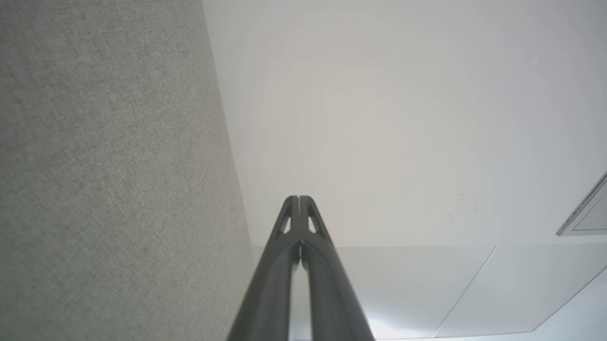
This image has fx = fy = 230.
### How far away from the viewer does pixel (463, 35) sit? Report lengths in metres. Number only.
0.425

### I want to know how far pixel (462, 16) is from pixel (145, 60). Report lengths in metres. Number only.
0.510

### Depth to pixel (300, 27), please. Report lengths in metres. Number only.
0.456

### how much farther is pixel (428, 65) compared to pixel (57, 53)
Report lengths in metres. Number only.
0.340

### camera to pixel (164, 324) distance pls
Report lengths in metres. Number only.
0.216

